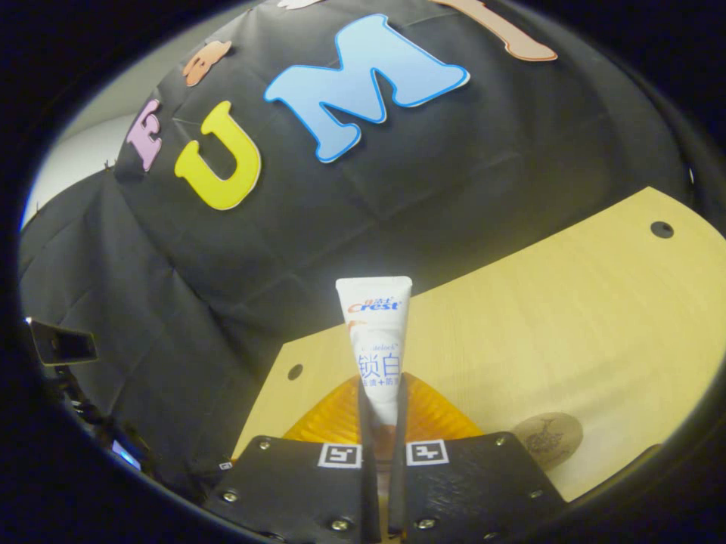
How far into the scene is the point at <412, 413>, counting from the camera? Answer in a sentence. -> Looking through the camera, the point at <412, 413> is about 9 cm away.
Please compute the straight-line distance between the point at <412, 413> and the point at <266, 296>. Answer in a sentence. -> The 3D distance between the point at <412, 413> and the point at <266, 296> comes to 74 cm.
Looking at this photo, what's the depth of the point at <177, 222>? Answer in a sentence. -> The z-distance from the camera to the point at <177, 222> is 67 cm.
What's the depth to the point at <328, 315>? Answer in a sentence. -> The distance between the lens and the point at <328, 315> is 72 cm.
